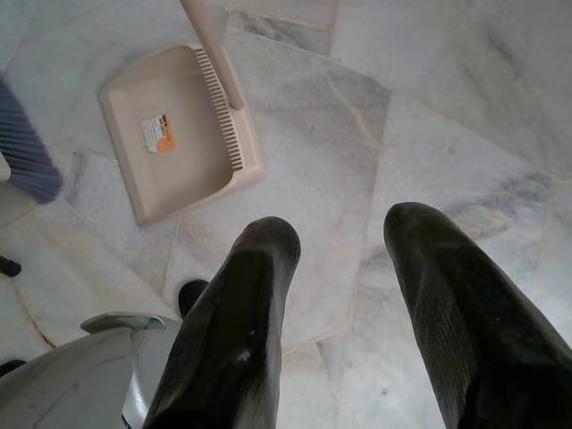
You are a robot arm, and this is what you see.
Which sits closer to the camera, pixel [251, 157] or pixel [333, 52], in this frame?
Pixel [251, 157].
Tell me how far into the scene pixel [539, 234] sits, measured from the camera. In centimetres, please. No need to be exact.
67 cm.
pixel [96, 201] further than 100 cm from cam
Nope.
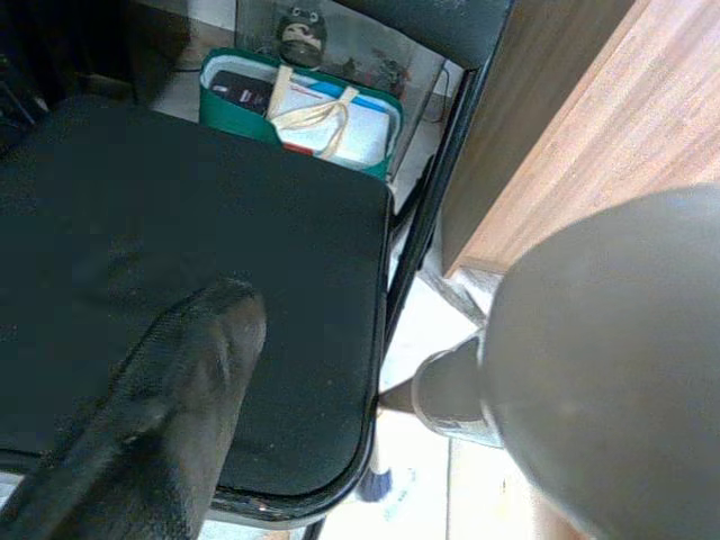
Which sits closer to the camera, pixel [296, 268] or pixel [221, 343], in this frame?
Pixel [221, 343].
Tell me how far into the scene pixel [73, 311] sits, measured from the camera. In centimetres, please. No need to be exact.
34 cm.
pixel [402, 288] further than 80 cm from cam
Nope.
